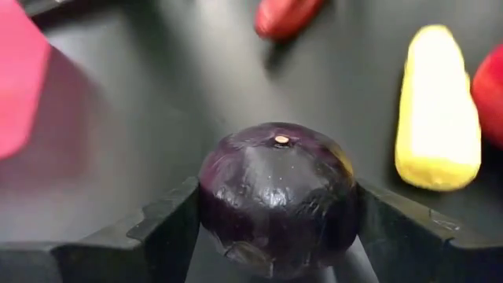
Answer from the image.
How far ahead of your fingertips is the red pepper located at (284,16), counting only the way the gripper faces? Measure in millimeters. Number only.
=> 153
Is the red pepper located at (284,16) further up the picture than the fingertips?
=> yes
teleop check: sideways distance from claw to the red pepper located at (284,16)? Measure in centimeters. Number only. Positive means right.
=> 1.6
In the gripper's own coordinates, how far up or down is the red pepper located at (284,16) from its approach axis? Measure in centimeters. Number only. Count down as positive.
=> -8.5
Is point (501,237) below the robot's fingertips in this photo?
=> yes
